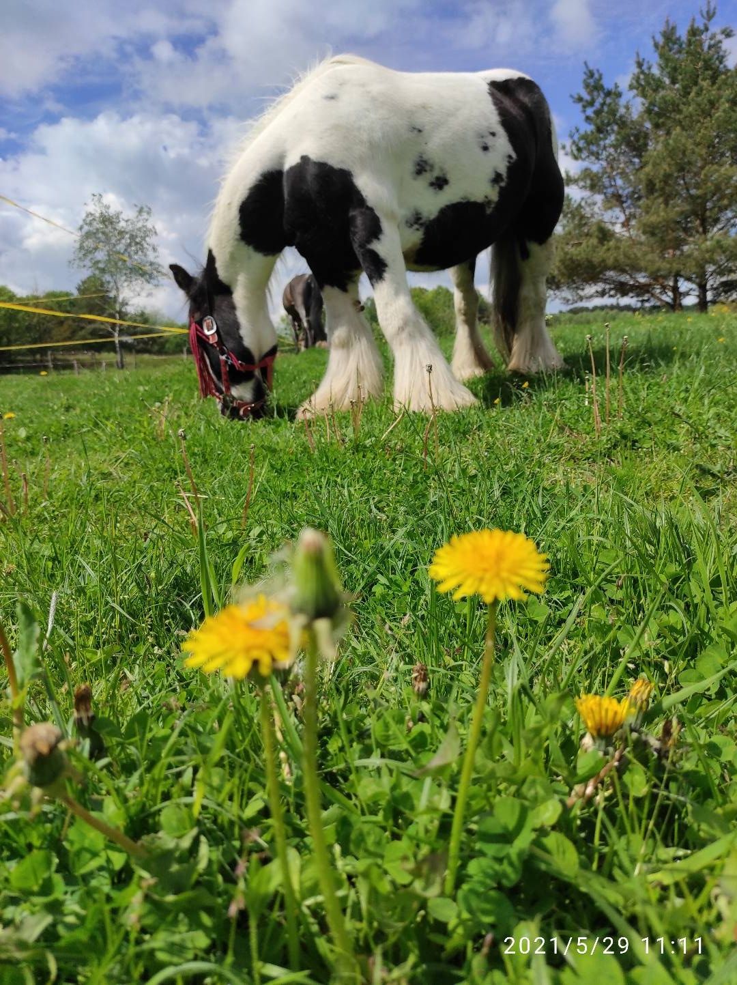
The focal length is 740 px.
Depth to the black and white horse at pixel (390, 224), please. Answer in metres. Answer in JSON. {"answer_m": 3.33}
